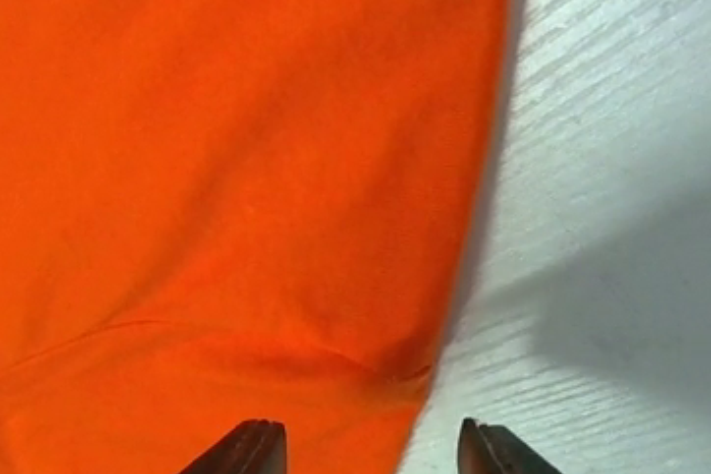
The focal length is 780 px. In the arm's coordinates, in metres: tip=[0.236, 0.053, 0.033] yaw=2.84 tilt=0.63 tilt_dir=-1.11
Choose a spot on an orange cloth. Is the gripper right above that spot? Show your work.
Orange cloth: at (116, 138)
Going straight down, the gripper lands at: (423, 361)
Gap right in the picture ≈ -0.083 m
Gap up in the picture ≈ 0.042 m
Picture right, in the arm's axes = (cos(yaw), sin(yaw)) = (cos(2.84), sin(2.84)) = (-0.955, 0.297)
Picture up, in the arm's axes = (-sin(yaw), cos(yaw)) = (-0.297, -0.955)
Move = gap right * picture right + gap up * picture up = -0.083 * (-0.955, 0.297) + 0.042 * (-0.297, -0.955) = (0.067, -0.065) m
Target = tip + move = (0.236, 0.053) + (0.067, -0.065) = (0.303, -0.012) m
Distance to move = sqrt(0.067^2 + (-0.065)^2) = 0.093 m
Lined up (within 0.02 m)? 0.093 >= 0.02, so no
